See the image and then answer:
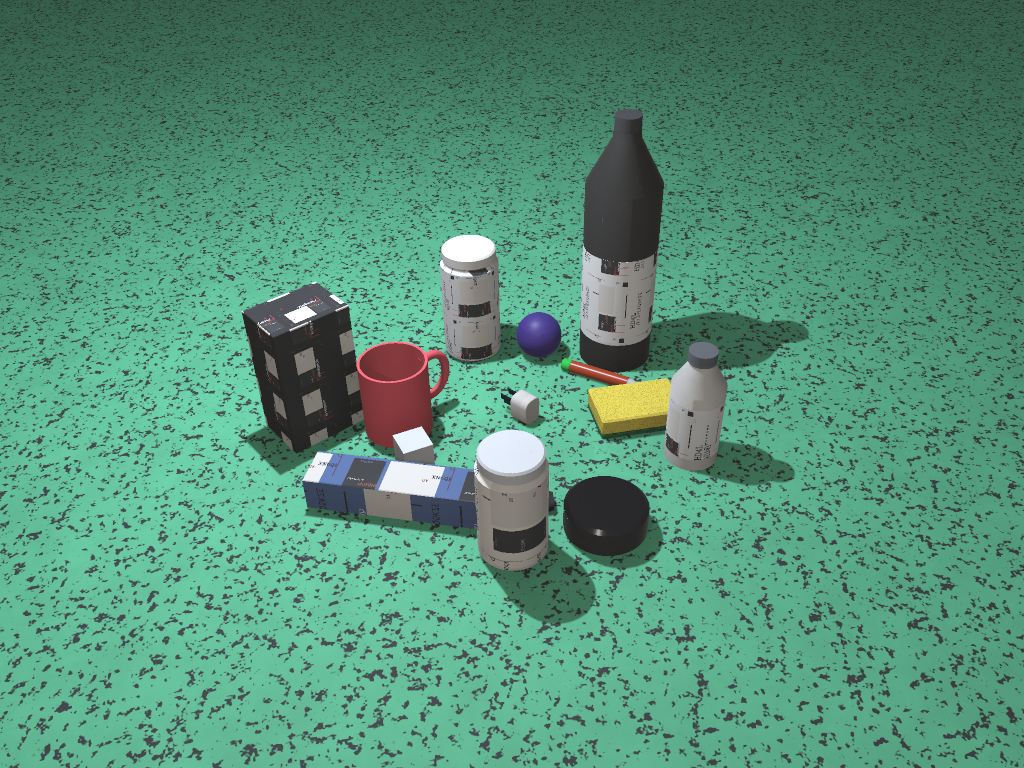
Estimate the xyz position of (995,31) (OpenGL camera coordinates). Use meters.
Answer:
(1.138, 0.830, -2.216)

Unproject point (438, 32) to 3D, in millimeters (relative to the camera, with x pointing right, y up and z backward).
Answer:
(-177, 847, -2270)

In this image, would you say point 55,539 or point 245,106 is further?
point 245,106

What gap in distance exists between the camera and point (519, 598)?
88.0 centimetres

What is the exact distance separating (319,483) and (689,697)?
41.4 centimetres

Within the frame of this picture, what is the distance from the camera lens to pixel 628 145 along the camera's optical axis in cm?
101.1

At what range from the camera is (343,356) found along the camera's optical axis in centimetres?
102.8

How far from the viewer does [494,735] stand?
2.515 ft

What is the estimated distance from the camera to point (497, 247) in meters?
1.42

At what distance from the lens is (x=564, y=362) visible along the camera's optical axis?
3.792 ft

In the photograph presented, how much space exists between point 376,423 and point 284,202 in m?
0.65

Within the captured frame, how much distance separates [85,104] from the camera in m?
1.92

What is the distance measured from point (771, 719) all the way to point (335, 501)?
1.525 feet

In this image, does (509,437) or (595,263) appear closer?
(509,437)

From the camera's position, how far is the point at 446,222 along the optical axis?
1484 mm

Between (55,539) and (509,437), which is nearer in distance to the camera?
(509,437)

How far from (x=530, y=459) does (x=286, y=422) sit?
12.69 inches
